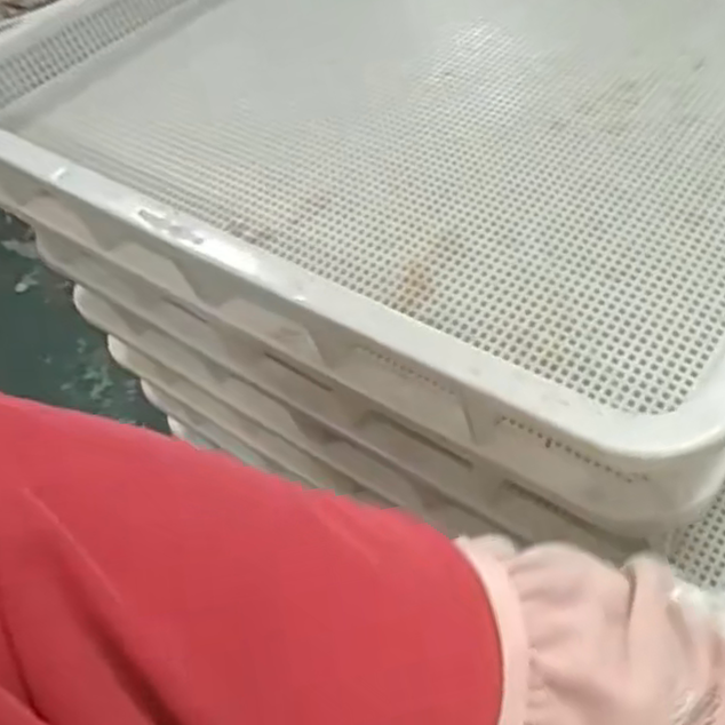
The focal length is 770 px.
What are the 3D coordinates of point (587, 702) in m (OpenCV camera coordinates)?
(0.067, 0.099, 0.220)

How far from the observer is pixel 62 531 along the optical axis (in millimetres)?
154

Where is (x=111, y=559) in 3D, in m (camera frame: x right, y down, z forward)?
(-0.045, 0.037, 0.158)

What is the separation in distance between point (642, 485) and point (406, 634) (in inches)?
7.22

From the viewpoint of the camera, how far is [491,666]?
0.221m

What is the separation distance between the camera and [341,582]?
7.76 inches

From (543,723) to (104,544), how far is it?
5.36 inches

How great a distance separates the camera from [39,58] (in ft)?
2.196

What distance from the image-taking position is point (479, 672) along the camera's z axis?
0.719 feet

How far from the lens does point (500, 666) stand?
222mm

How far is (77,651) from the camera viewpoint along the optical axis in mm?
149

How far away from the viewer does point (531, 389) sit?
1.058 ft

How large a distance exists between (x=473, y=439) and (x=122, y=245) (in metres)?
0.284

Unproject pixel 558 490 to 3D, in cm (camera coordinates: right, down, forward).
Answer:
(9.6, 6.0, 35.7)

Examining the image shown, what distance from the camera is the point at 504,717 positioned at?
221 mm
